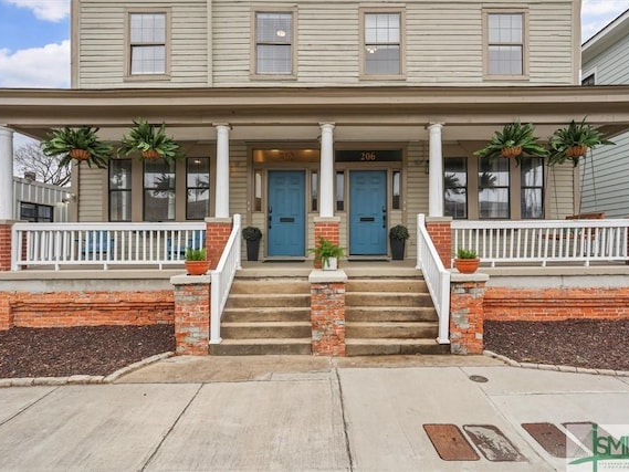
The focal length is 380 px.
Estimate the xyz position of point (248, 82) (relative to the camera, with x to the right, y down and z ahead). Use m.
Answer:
(-1.45, -3.36, 8.35)

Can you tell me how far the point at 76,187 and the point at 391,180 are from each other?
6.98m

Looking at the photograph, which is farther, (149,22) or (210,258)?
(149,22)

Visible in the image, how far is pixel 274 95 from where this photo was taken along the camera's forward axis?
20.7 feet

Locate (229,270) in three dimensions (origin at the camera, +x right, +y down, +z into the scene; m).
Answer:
(-1.29, 0.52, 5.82)

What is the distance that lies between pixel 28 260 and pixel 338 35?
7391mm

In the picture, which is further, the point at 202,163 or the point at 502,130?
the point at 202,163

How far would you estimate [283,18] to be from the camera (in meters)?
8.45

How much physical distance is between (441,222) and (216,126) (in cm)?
421

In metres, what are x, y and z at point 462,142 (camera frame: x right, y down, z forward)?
(3.29, -2.08, 8.32)

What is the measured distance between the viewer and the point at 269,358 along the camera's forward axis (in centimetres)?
486

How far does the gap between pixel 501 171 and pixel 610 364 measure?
507 cm

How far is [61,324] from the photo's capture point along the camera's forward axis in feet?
20.8

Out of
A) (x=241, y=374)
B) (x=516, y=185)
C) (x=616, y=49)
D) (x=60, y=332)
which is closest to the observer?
(x=241, y=374)

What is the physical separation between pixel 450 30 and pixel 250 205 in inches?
231

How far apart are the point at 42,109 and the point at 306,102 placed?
4.52m

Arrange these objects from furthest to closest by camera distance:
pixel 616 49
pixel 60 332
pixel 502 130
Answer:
pixel 616 49, pixel 502 130, pixel 60 332

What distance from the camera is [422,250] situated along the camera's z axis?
6.14 meters

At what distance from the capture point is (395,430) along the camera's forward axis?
306 centimetres

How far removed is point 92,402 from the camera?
12.1 ft

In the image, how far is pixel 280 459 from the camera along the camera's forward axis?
2700 millimetres

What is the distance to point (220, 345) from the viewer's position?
16.5 feet

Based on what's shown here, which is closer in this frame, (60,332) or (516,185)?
(60,332)
